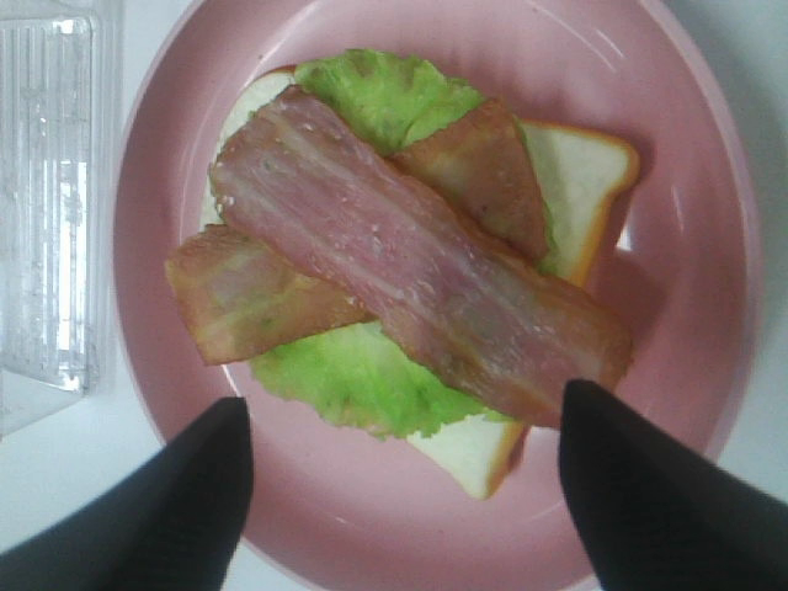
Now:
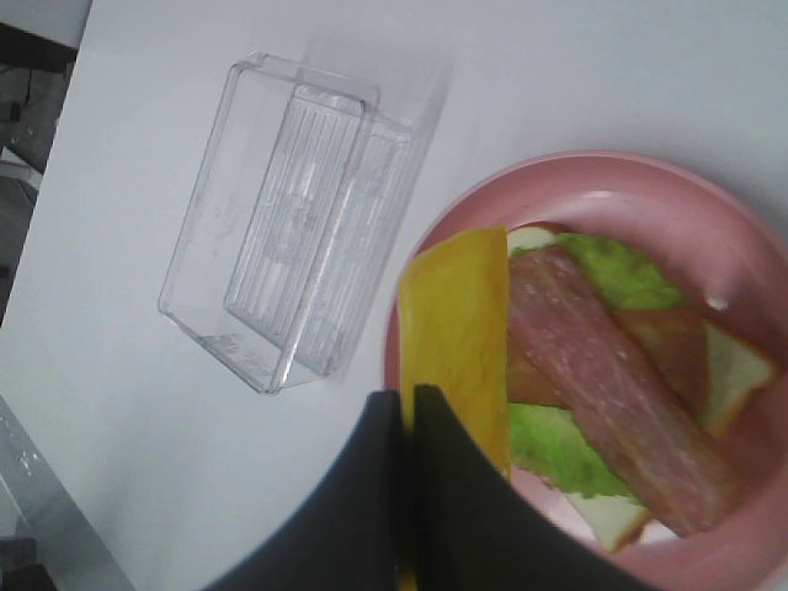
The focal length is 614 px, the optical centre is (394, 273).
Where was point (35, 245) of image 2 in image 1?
out of view
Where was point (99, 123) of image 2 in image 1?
out of view
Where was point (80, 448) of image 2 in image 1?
out of view
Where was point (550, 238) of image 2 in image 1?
[288, 80]
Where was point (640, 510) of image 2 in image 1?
[506, 425]
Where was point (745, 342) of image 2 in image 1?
[579, 134]
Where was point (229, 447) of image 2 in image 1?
[8, 524]
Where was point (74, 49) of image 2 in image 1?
out of view
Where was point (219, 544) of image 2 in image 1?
out of view
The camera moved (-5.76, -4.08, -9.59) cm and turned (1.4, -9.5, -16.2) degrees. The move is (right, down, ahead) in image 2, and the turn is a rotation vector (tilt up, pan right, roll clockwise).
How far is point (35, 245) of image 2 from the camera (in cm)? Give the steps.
Same point in image 1: out of view, so can't triangulate
Estimated depth ≈ 67.6 cm
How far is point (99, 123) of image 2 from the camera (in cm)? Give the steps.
Same point in image 1: out of view, so can't triangulate
Estimated depth ≈ 61.3 cm
